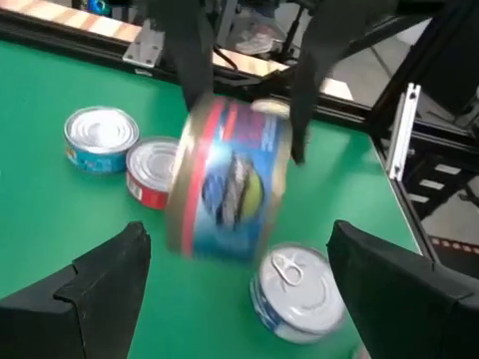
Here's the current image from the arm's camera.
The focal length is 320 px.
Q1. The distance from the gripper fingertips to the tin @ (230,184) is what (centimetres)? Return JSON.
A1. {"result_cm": 3.3}

